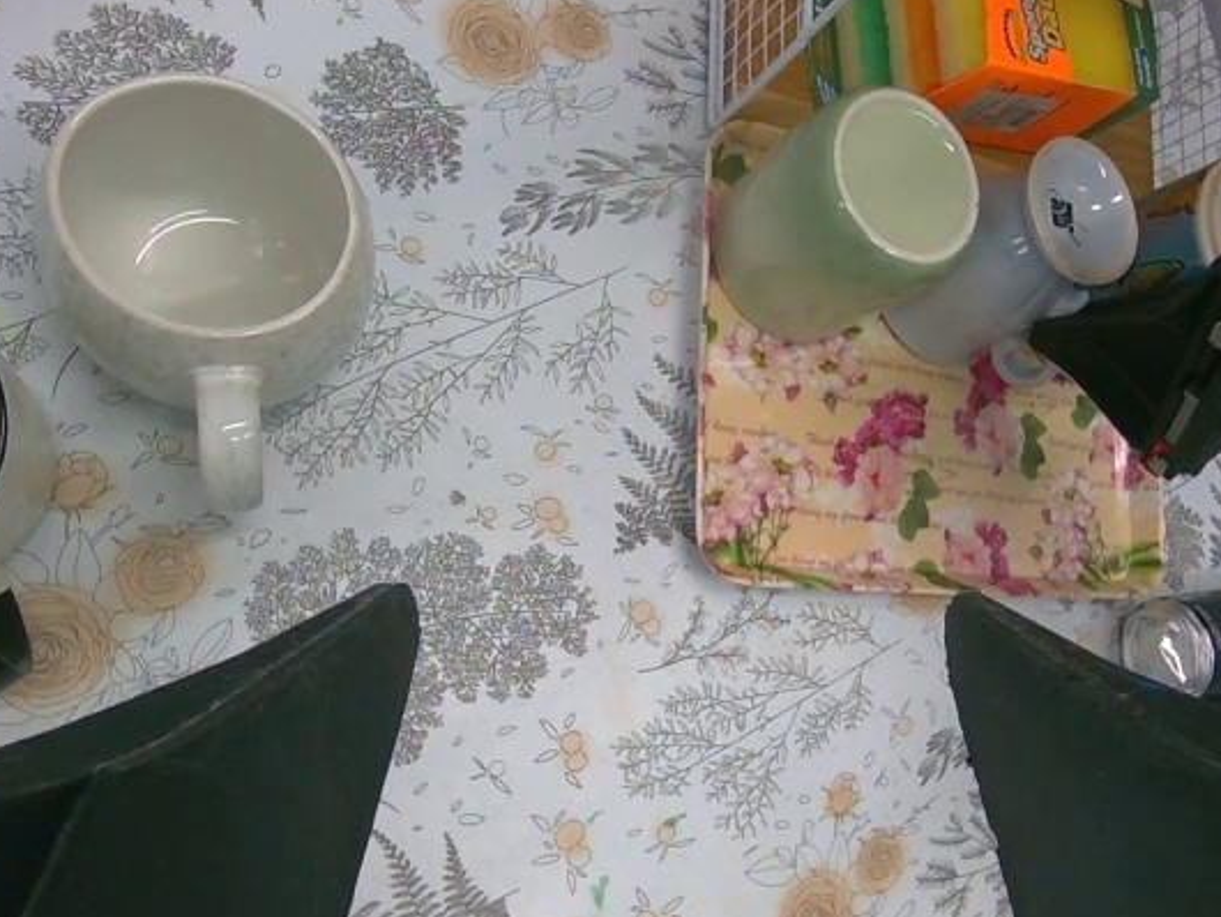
Operator: In which horizontal direction must the mug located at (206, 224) be translated to be centred in the frame?
(A) left (B) right
Robot: (B)
Operator: Pretend the robot grabs the mug and brings it to the floral tray located at (867, 466). Does the gripper carry it left or right in the frame?
(A) right (B) left
Robot: (A)
Operator: For grasp planning: is the width of the mug less than 5 cm?
(A) Yes (B) No
Robot: (B)
Operator: Picture-wise, does getting the mug to the floral tray located at (867, 466) require moving it down or up?
(A) down (B) up
Robot: (A)
